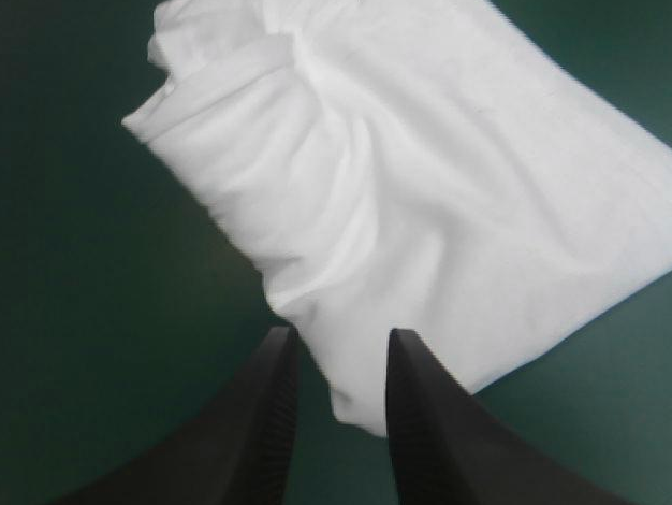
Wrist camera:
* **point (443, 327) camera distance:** 240 mm
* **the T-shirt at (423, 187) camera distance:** 256 mm
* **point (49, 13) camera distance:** 354 mm
